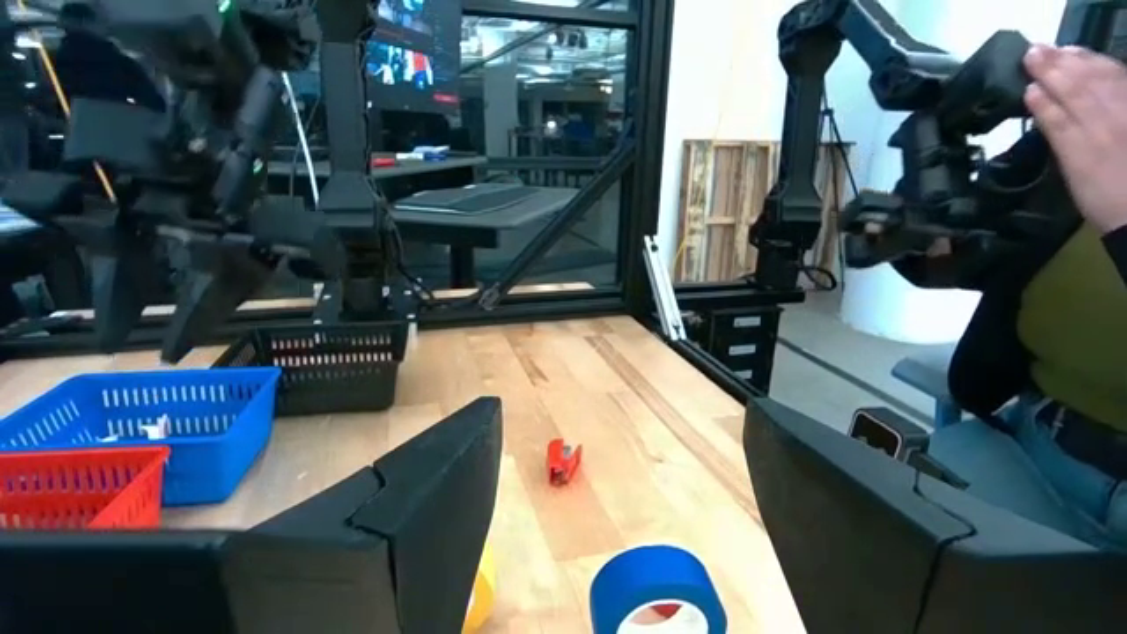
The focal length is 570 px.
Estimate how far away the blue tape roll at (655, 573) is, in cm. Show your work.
Physical size ~ 5.8 cm
Opposite edges: (592, 589), (714, 589)
Size in pixels = 714 - 592 = 122 px
Depth = focal length * physical size / size in pixels = 570 * 5.8 / 122 = 27.1 cm
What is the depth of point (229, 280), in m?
0.35
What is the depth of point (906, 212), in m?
0.47
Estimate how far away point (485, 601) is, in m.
0.29
